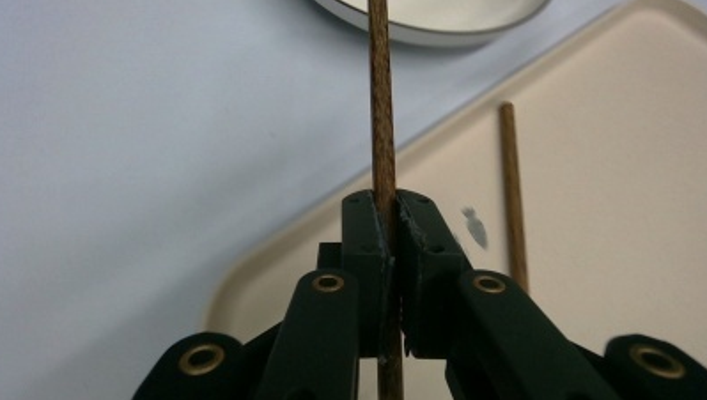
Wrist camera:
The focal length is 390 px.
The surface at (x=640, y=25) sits 0.273m from the camera.
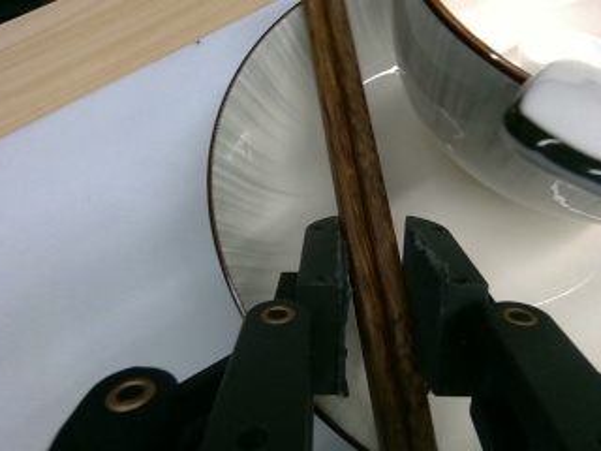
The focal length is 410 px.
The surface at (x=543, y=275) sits 0.120m from the camera.
